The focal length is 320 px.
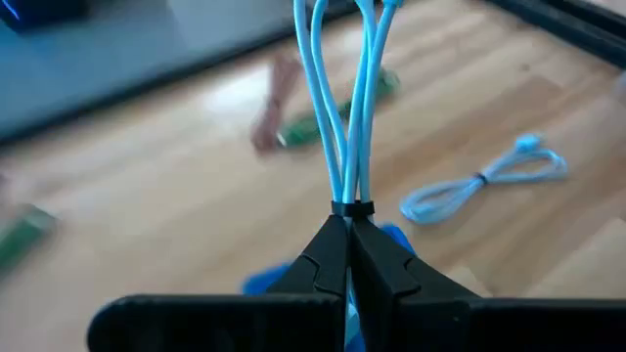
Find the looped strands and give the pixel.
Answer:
(364,67)

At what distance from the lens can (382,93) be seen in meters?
0.394

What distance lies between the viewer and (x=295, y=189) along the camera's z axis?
321 mm

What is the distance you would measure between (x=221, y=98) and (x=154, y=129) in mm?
90

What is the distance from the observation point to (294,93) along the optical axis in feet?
1.328

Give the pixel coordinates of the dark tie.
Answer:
[349,207]

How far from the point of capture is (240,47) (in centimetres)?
44.5

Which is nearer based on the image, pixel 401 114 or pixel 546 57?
pixel 401 114

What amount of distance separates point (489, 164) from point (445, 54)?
0.194 meters

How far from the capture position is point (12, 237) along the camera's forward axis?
0.288m

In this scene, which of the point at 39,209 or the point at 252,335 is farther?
the point at 39,209

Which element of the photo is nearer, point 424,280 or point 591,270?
point 424,280

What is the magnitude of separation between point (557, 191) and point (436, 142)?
12.2 centimetres

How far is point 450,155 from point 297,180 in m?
0.163

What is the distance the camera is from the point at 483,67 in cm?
41.6

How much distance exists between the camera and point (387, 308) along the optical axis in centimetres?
6.2

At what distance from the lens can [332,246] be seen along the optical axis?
0.079 m

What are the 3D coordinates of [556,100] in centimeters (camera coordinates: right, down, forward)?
(28.9, -9.5, 37.6)

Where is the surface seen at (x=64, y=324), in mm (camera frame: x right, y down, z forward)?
(-206, 119, 257)
